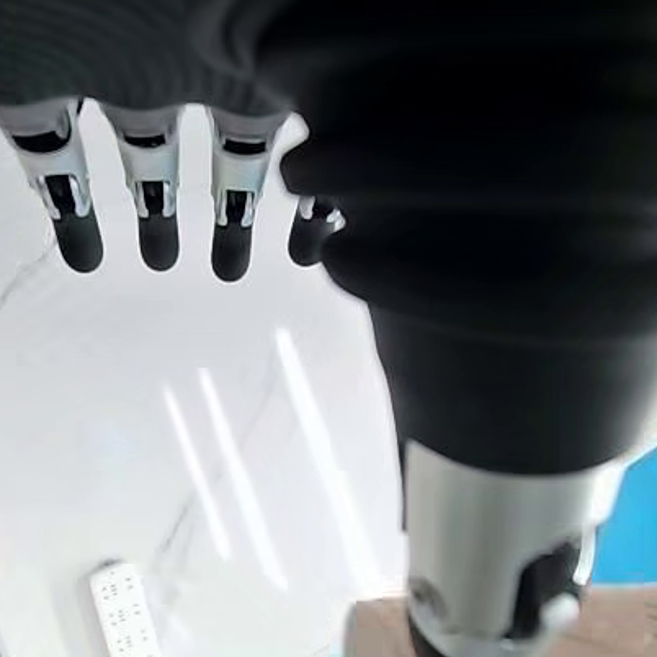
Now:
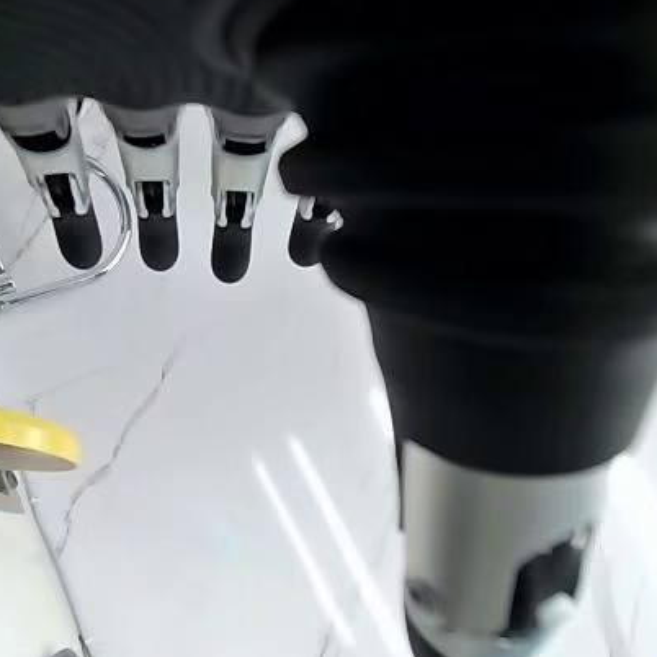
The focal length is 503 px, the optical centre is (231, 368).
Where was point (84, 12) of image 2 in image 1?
on the gripper
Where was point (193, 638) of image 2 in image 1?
[56, 496]
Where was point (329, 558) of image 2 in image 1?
[200, 439]
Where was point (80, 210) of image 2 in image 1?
on the gripper
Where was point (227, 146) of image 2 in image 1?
on the gripper
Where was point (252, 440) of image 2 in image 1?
[140, 320]
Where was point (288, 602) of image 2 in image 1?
[155, 474]
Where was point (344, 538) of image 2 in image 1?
[216, 423]
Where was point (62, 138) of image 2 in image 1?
on the gripper
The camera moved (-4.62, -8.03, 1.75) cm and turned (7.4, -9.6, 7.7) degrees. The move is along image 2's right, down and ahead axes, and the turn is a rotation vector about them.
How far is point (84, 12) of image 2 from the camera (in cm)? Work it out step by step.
In image 1: it moves with the camera, so can't triangulate
Depth by eye ≈ 6.3 cm
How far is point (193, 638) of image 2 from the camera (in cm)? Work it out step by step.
In image 1: (56, 496)
Lens distortion: small
Corrected for the turn = (56, 496) rotated by (-7.4, 9.6, -7.7) degrees = (163, 578)
Disparity in y = 578 - 638 = -60 px
Pixels from centre = 578 - 368 = 210 px
Depth = (focal length × move down - pixels from centre × move ahead) / disparity = (503 × (-8.03) - 210 × 1.75) / (-60) = (-4039.09 - 367.5) / (-60) = -4406.59 / (-60) = 73.4 cm
